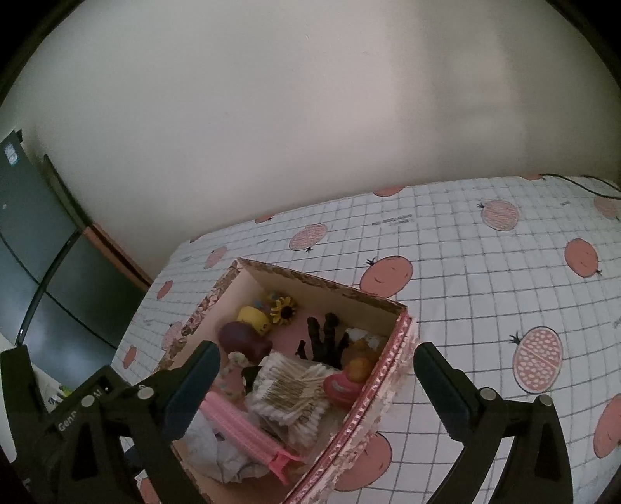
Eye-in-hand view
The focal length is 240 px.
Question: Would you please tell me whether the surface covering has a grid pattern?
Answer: Yes, it does.

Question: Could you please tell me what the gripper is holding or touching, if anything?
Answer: The gripper doesn't appear to be holding anything; its jaws are open.

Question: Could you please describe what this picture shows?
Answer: An open box filled with assorted small items, including a bundle of white cotton-tipped sticks and a yellow flower-shaped item, sits on a white grid-patterned covering with reddish fruit prints in front of a pale wall, with black gripper jaws in the foreground.

Question: Please report how much more distance separates the camera from point [463, 150] than from the table near [485, 295]. Measure in centimetres. Answer in JSON.
Answer: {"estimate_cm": 12.7}

